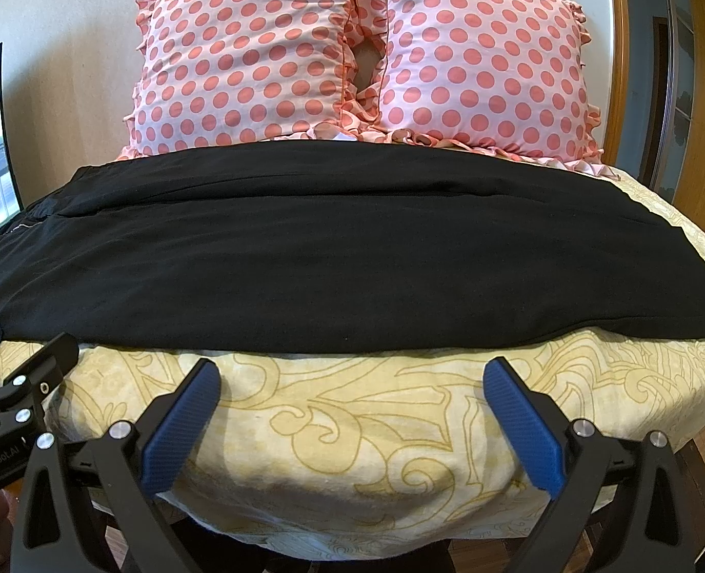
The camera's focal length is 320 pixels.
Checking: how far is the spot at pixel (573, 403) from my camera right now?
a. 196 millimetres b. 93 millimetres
b
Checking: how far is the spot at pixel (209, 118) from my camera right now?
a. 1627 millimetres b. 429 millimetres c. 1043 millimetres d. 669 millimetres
b
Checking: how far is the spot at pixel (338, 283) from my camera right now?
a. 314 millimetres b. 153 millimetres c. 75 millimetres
b
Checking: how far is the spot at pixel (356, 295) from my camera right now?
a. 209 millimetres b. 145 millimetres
b
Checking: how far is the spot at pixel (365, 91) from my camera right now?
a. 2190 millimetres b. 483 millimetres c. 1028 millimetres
b
